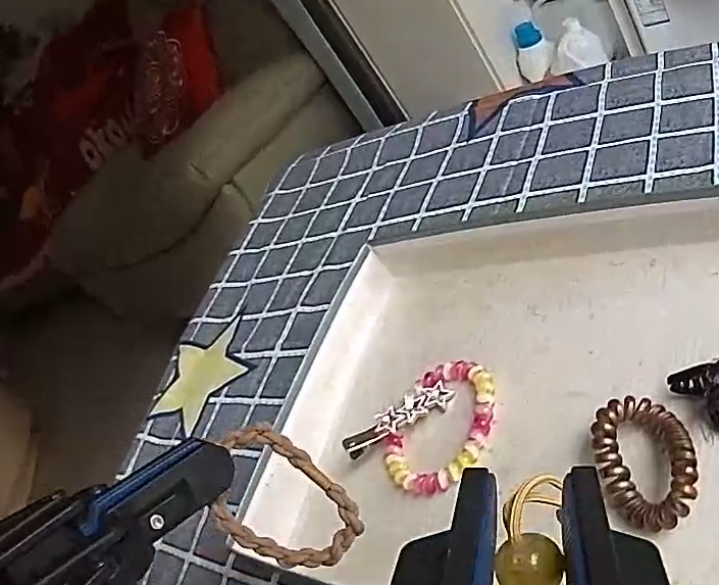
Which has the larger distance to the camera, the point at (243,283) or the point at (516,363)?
the point at (243,283)

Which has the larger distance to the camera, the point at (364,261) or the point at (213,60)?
the point at (213,60)

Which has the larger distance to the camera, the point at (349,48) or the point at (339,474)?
the point at (349,48)

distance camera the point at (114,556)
162 mm

